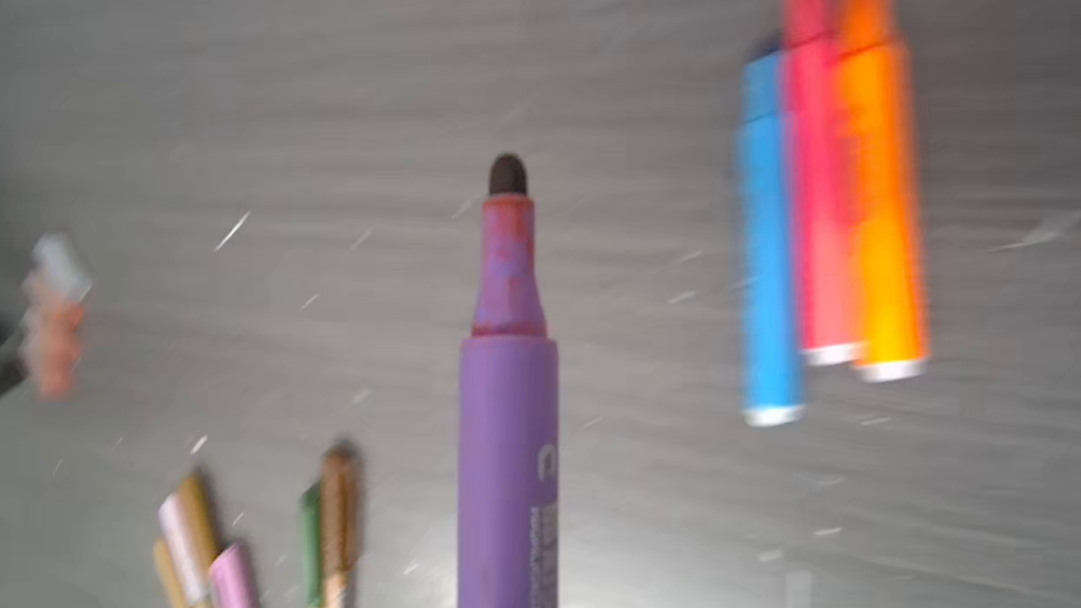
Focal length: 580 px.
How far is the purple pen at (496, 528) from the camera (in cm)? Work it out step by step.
Real size: about 1.3 cm
Opposite edges: (459, 528), (557, 529)
Size in the image = sqrt((557 - 459)^2 + (529 - 528)^2) = 98 px
Distance from the camera = focal length * real size / size in the image = 580 * 1.3 / 98 = 7.7 cm
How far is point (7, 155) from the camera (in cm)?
41.1
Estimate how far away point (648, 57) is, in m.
0.230
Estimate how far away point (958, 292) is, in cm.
19.6
